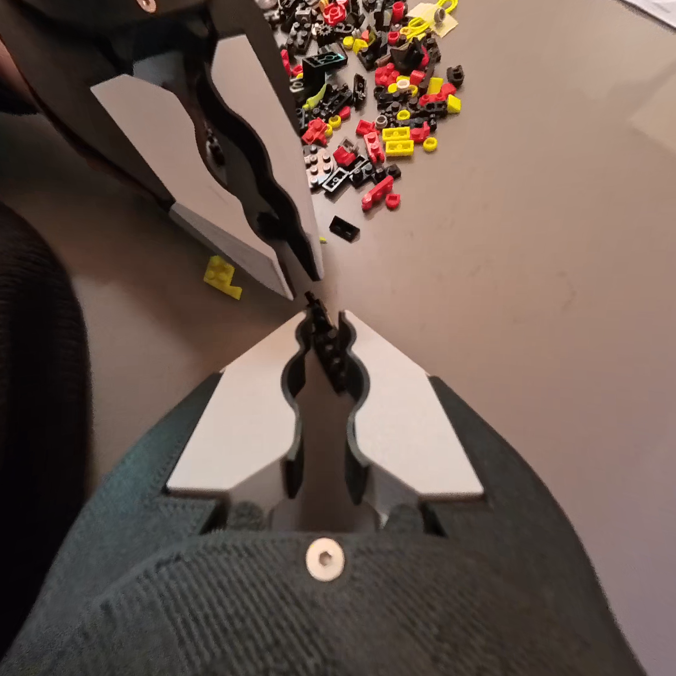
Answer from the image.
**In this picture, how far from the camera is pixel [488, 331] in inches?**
6.4 in

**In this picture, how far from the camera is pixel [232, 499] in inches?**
2.4 in

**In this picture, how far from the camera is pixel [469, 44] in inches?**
8.4 in

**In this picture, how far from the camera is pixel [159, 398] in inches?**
6.7 in

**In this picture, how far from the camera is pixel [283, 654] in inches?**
1.6 in

